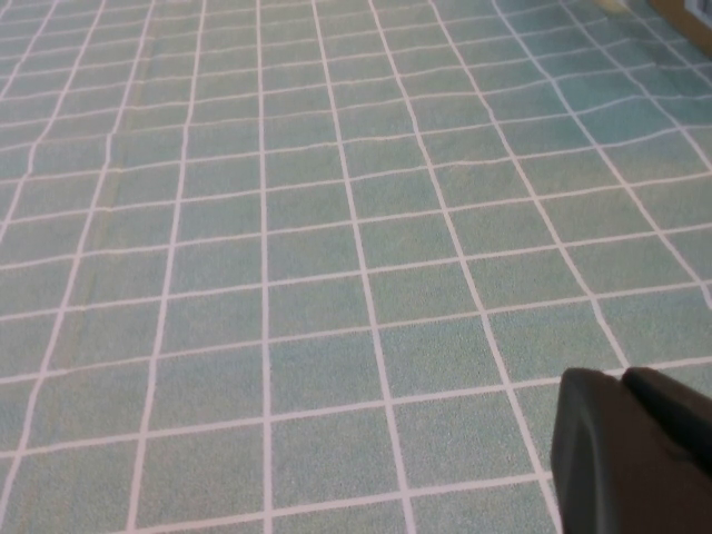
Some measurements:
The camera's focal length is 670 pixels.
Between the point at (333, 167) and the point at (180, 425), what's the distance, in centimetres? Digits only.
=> 18.6
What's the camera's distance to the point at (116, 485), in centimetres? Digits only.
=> 25.0
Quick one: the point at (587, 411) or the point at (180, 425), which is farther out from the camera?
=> point at (180, 425)
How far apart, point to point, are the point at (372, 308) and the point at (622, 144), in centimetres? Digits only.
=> 18.5
